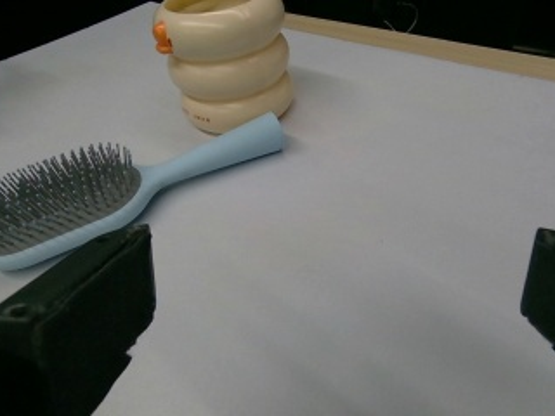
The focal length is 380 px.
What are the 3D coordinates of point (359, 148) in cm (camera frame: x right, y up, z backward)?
(6.5, 4.7, -29.5)

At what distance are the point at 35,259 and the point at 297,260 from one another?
0.544 ft

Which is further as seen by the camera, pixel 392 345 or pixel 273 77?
pixel 273 77

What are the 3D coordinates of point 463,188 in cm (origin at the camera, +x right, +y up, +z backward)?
(12.6, 1.3, -24.6)

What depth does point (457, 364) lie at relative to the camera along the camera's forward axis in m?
0.168

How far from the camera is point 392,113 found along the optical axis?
12.69 inches

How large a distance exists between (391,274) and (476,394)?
0.070 m

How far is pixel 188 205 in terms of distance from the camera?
0.276 metres

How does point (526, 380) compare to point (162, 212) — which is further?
point (162, 212)

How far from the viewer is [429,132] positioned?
0.296 m

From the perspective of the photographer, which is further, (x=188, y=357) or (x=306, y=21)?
(x=306, y=21)

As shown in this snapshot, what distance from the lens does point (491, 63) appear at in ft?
1.306

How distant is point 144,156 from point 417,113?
236 mm

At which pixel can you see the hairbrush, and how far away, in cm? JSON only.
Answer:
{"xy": [63, 208], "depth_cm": 25.6}

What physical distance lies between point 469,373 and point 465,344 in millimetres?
14

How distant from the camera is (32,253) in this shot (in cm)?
24.4

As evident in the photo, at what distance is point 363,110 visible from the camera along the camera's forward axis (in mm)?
333

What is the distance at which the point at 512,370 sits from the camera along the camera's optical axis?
0.162 metres
